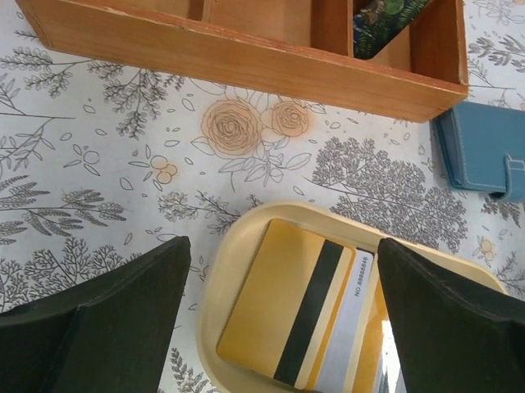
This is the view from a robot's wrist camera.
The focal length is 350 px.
The yellow tray near x=233, y=378 is positioned to the gripper's left.
Centering the tool tip on the card holder near x=499, y=146 calls for a sideways translation of 0.159 meters right.
The left/right displacement of the white credit card near x=340, y=347 relative to the tool tip is 0.032 meters right.
With the gripper as reference, the orange wooden divided tray near x=267, y=45 sits to the left.
Along where the gripper points, the separation between its tips and the orange wooden divided tray near x=267, y=45 is 0.107 meters.
